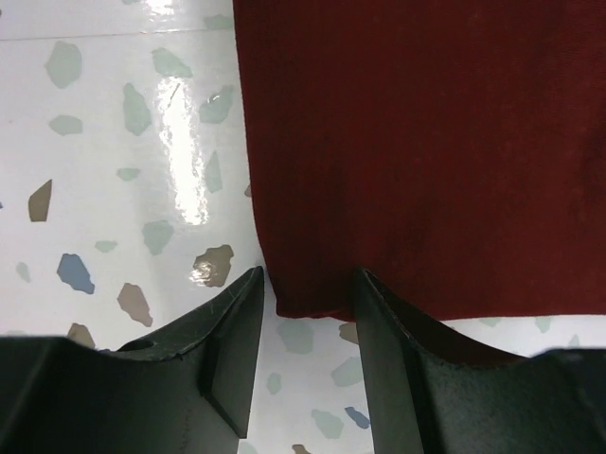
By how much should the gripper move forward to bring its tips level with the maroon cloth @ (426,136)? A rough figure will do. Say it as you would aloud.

twenty-eight millimetres

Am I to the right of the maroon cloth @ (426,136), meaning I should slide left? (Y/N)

N

